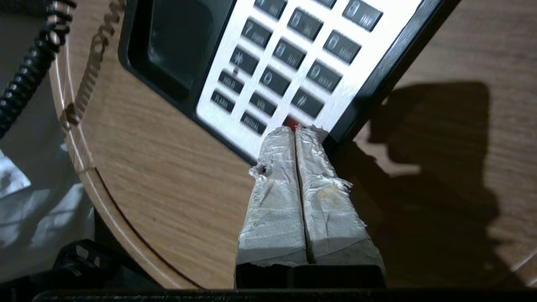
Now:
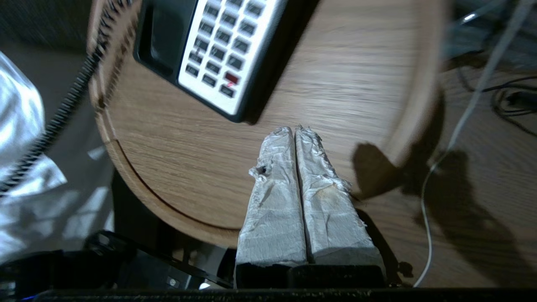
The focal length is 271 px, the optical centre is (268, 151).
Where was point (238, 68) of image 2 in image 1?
[313, 115]
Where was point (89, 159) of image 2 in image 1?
[61, 152]
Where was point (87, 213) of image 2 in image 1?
[62, 212]
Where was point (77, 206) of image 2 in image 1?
[48, 207]
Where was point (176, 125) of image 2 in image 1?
[185, 162]
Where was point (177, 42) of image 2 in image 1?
[199, 46]
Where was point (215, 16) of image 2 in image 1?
[274, 19]
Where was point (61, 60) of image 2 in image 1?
[16, 28]
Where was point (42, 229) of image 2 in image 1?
[5, 235]
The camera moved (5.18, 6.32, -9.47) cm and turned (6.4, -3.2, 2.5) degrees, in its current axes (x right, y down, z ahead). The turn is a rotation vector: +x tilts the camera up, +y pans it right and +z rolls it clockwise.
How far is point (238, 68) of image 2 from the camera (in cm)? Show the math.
Same point in image 1: (313, 115)
Lens distortion: small
Without the rotation = (313, 115) rotated by (-6.4, 3.2, -2.5) degrees = (327, 143)
Parallax in x = 327 − 238 = 89 px
Pixels from centre = 327 − 268 = 59 px
Depth = (focal length × move right − pixels from centre × move ahead) ÷ parallax = (271 × 5.18 − 59 × (-9.47)) ÷ 89 = (1403.78 − (-558.73)) ÷ 89 = 1962.51 ÷ 89 = 22.1 cm
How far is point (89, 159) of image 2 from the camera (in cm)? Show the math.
Same point in image 1: (61, 152)
Lens distortion: small
Without the rotation = (61, 152) rotated by (-6.4, 3.2, -2.5) degrees = (83, 190)
Parallax in y = 190 − 159 = 31 px
Pixels from centre = 190 − 151 = 39 px
Depth = (focal length × move down − pixels from centre × move ahead) ÷ parallax = (271 × 6.32 − 39 × (-9.47)) ÷ 31 = (1712.72 − (-369.33)) ÷ 31 = 2082.05 ÷ 31 = 67.2 cm
